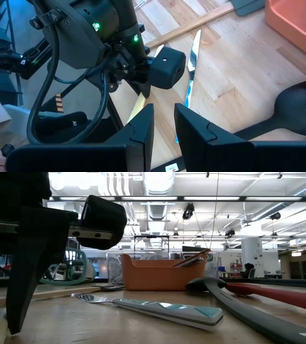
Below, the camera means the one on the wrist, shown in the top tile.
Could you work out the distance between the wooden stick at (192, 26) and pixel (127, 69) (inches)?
7.3 inches or so.
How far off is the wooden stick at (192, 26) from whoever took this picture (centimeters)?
Depth: 33.3 centimeters.
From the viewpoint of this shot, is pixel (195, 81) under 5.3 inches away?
nope
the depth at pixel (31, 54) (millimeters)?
Roughly 537 millimeters.
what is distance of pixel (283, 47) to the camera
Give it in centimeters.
Somewhere near 25.5 centimeters.
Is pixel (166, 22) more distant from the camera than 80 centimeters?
nope
